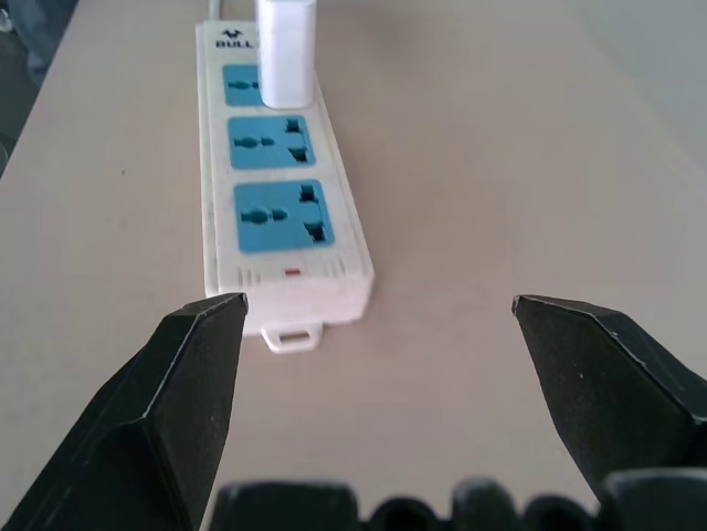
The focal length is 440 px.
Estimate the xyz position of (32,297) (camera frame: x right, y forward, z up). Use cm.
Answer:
(-12.4, 16.9, -1.3)

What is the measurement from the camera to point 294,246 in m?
0.16

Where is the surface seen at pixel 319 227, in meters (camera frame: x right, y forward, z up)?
(-0.011, 0.173, 0.015)

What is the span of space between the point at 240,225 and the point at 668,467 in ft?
0.46

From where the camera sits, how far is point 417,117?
28.2 centimetres

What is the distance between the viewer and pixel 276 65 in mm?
189

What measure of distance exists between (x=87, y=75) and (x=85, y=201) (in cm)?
9.9

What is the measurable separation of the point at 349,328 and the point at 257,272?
53mm

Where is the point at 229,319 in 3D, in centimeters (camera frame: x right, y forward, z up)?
(-2.5, 9.1, -1.1)

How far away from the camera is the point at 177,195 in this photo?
0.688ft

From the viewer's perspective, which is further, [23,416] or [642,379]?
[23,416]

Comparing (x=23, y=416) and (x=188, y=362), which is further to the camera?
(x=23, y=416)

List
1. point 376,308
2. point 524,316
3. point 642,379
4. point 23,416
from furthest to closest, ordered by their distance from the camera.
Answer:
point 376,308, point 23,416, point 524,316, point 642,379

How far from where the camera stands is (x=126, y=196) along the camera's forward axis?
0.20m

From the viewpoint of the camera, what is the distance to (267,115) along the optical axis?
201mm

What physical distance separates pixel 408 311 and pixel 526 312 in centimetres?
9.9

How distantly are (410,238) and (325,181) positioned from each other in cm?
6.1

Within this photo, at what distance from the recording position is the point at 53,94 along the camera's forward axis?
0.772 ft

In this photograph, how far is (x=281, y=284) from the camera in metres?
0.15

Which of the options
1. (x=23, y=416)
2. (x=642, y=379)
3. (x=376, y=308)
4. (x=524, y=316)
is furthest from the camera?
(x=376, y=308)

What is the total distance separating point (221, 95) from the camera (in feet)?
0.67

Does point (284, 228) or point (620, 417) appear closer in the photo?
point (620, 417)

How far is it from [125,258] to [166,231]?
0.069ft
